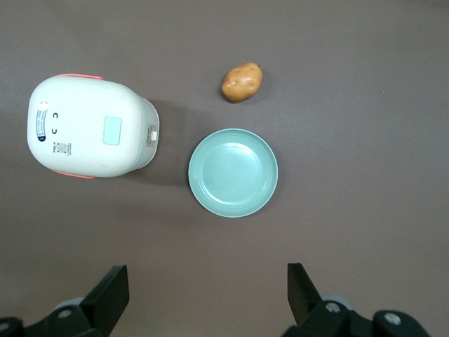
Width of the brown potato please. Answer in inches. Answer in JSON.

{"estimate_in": 2.5}

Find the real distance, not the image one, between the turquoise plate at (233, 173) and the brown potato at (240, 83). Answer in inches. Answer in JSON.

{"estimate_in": 7.7}

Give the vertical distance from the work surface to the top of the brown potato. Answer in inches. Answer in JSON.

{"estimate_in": 2.1}

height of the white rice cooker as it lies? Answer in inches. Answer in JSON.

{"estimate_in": 7.3}

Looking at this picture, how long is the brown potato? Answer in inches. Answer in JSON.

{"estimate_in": 3.6}

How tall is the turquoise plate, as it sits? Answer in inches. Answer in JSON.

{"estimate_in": 0.7}

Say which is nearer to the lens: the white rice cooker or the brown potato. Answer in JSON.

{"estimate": "white rice cooker"}

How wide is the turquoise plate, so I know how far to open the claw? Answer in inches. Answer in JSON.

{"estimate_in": 7.7}

